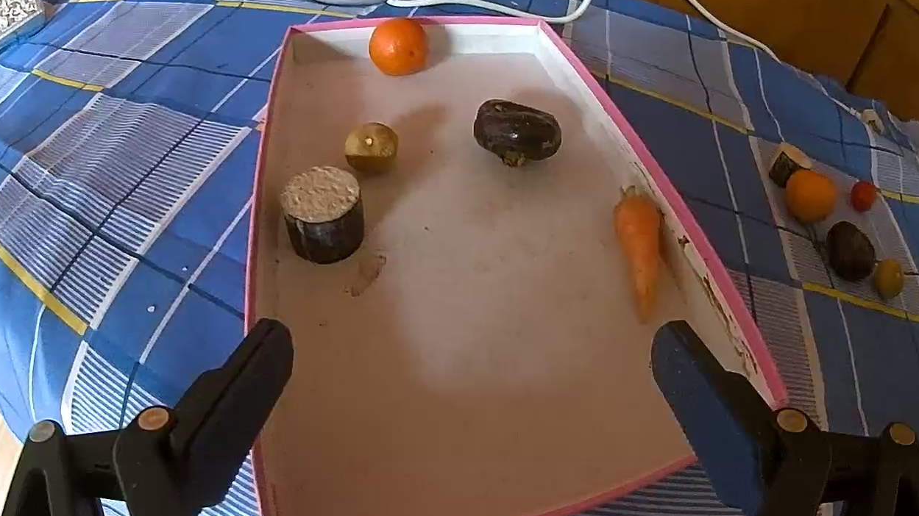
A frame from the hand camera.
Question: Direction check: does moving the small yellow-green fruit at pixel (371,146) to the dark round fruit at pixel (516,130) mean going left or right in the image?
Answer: right

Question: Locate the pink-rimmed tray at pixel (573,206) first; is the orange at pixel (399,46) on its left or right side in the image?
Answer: left

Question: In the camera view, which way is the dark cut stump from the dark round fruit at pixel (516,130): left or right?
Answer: left

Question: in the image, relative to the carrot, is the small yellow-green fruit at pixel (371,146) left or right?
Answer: left

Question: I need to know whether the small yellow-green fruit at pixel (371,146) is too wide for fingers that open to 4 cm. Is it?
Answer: no

